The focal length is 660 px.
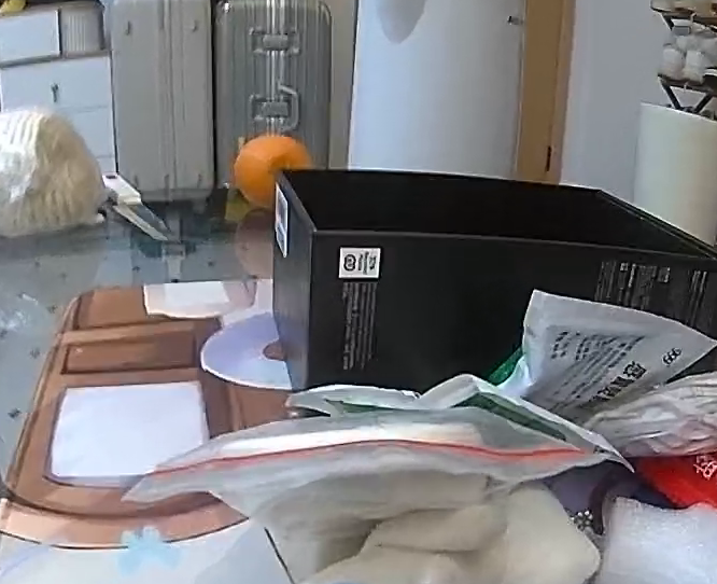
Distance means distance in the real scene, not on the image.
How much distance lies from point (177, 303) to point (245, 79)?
1704 mm

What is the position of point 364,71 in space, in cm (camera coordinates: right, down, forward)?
(0.8, -17.9, 51.6)

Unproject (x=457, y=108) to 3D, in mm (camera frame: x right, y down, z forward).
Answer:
(77, -143, 497)

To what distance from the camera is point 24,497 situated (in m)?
0.181

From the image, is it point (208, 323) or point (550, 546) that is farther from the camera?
point (208, 323)

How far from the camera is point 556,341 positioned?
18.0 cm

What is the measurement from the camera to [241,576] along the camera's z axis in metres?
0.161

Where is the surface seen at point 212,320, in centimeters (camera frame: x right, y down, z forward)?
(-7.1, 1.3, 31.8)

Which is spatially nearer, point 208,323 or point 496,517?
point 496,517

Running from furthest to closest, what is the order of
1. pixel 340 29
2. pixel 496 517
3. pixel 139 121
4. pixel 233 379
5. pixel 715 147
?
pixel 340 29, pixel 139 121, pixel 715 147, pixel 233 379, pixel 496 517

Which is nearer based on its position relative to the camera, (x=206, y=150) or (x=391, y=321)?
(x=391, y=321)

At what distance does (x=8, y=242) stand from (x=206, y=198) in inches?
7.24

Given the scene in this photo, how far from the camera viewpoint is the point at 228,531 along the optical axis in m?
0.177

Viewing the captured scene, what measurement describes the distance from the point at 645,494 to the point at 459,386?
11.7 cm

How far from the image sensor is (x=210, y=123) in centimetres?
193.0

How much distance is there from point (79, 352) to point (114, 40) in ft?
5.781

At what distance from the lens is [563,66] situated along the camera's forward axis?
2647 mm

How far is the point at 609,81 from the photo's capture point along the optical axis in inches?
95.37

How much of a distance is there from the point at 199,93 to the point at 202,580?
189.4 centimetres

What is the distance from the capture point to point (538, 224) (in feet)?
1.119

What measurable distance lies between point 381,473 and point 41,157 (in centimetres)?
41.7

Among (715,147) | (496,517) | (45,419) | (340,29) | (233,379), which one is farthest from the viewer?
(340,29)

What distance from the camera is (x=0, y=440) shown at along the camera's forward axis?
0.697 ft
